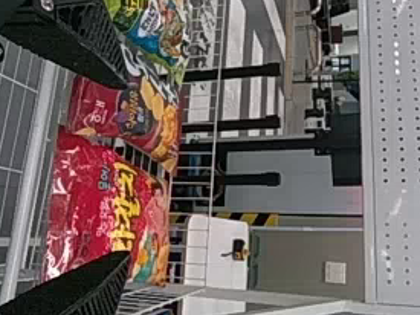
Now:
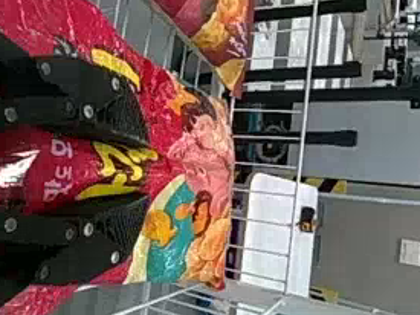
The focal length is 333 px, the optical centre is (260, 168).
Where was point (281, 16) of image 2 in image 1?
[212, 77]
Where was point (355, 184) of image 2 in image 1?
[284, 216]
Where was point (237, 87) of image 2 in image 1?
[173, 171]
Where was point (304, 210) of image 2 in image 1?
[236, 242]
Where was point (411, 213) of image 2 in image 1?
[332, 238]
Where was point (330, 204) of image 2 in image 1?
[264, 236]
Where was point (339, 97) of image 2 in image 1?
[260, 147]
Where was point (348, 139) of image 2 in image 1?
[273, 180]
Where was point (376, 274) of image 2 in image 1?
[307, 294]
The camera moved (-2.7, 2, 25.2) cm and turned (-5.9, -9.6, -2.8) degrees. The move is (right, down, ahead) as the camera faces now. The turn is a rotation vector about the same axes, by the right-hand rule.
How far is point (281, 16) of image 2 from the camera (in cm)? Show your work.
Match in image 1: (212, 77)
Lens distortion: small
Corrected for the turn = (212, 77) rotated by (5.9, 9.6, 2.8) degrees = (273, 39)
Disparity in y = 39 - 16 = 23 px
Pixels from centre = 39 - 168 = -129 px
Depth = (focal length * move down - pixels from centre * move ahead) / disparity = (333 * 2 - (-129) * 25.2) / 23 = (666 - (-3250.8)) / 23 = 3916.8 / 23 = 170.3 cm
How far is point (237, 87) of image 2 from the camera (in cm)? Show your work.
Match in image 1: (173, 171)
Lens distortion: small
Corrected for the turn = (173, 171) rotated by (5.9, 9.6, 2.8) degrees = (231, 134)
Disparity in y = 134 - 87 = 47 px
Pixels from centre = 134 - 168 = -34 px
Depth = (focal length * move down - pixels from centre * move ahead) / disparity = (333 * 2 - (-34) * 25.2) / 47 = (666 - (-856.8)) / 47 = 1522.8 / 47 = 32.4 cm
